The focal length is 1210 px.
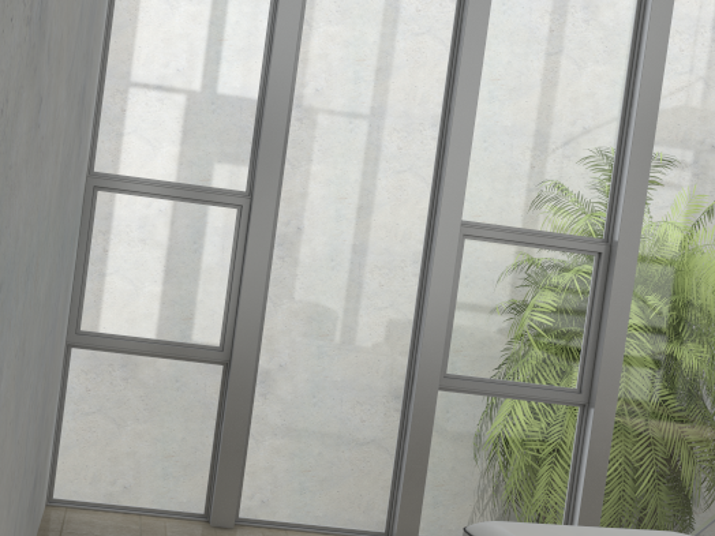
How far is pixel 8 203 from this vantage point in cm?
236

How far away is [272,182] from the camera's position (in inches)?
228

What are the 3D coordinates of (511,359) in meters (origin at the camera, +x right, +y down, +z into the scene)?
(0.77, 0.46, 6.17)

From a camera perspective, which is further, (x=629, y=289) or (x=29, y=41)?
(x=629, y=289)

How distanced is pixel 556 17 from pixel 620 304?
1466mm

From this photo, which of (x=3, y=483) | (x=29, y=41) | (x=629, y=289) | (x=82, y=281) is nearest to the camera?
(x=29, y=41)

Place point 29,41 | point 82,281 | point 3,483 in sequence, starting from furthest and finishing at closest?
point 82,281, point 3,483, point 29,41

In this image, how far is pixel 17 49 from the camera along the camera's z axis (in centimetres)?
216

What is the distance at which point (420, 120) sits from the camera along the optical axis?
601 cm

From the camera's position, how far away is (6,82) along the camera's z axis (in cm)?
206

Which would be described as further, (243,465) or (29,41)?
(243,465)

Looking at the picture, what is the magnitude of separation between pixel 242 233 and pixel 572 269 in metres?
1.68

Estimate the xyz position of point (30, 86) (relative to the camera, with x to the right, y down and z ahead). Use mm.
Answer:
(-686, -382, 2496)

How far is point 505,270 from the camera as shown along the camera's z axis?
6136mm

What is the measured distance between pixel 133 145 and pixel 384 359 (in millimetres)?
1626

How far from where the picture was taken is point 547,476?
6.24 meters

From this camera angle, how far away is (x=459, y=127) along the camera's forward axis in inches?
234

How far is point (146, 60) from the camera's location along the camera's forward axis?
5753mm

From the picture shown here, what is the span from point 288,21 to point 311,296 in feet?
4.40

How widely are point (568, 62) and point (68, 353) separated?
286 centimetres

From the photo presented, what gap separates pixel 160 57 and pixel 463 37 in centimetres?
147

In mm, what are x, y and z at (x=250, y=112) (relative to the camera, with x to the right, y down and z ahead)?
(-522, -757, 5858)
